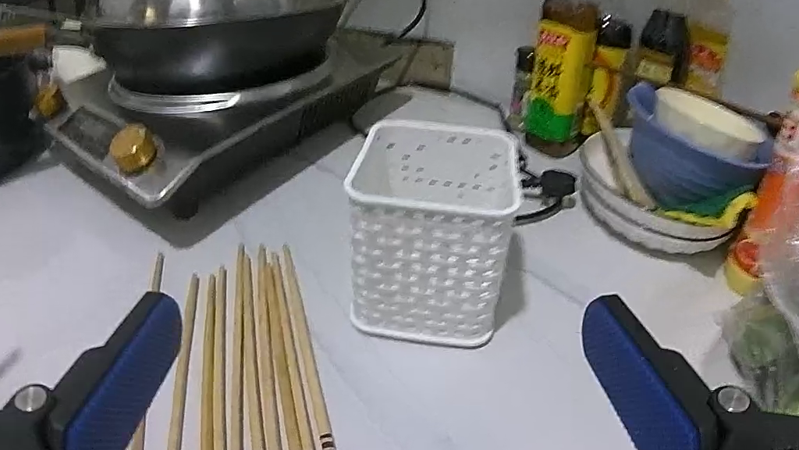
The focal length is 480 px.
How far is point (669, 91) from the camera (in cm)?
41.7
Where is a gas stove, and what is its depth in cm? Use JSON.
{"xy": [191, 144], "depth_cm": 39.2}
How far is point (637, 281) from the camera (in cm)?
35.4
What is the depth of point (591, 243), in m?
0.401
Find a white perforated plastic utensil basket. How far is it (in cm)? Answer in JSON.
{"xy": [425, 293], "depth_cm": 28.7}
